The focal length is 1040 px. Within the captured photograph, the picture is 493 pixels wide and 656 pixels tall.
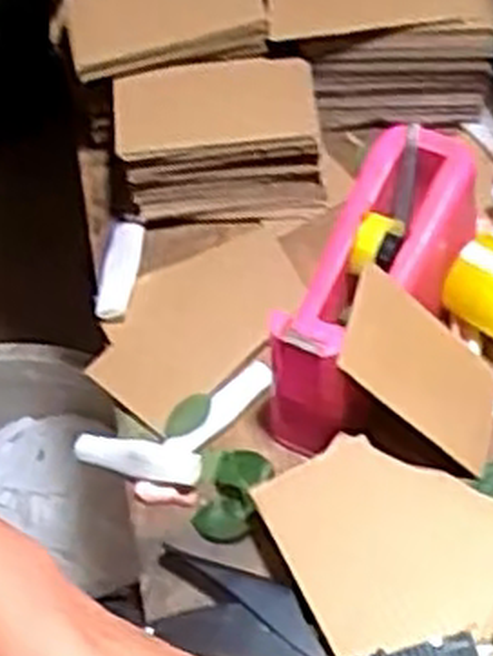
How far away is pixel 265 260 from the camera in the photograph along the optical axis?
0.799 meters

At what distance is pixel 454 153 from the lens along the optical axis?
684 mm

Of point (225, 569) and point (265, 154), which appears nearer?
point (225, 569)

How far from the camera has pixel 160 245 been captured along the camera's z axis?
2.649 ft

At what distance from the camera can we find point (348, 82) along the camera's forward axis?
809mm

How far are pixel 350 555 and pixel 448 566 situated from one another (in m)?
0.059

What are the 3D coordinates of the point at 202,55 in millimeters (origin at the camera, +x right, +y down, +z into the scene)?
(-31, -200, 803)

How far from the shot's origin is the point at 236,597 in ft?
2.001

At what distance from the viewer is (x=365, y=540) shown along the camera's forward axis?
611 millimetres

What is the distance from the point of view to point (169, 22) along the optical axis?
2.627 feet

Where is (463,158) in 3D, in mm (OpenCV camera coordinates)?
(139, -108, 675)

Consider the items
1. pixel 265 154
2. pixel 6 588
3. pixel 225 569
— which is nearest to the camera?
pixel 6 588

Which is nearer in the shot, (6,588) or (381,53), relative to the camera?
(6,588)

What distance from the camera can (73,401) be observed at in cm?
136.1

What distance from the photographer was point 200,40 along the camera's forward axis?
0.800 meters

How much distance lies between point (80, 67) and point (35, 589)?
0.459m

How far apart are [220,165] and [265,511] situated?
27.2 centimetres

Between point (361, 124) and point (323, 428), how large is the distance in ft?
0.954

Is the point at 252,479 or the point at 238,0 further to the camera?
the point at 238,0

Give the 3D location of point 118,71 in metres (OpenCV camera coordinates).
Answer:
(-0.092, -0.185, 0.798)

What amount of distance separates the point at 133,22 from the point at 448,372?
1.169ft

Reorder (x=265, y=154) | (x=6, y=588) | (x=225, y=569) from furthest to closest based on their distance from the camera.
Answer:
(x=265, y=154)
(x=225, y=569)
(x=6, y=588)

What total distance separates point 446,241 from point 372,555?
0.788 ft
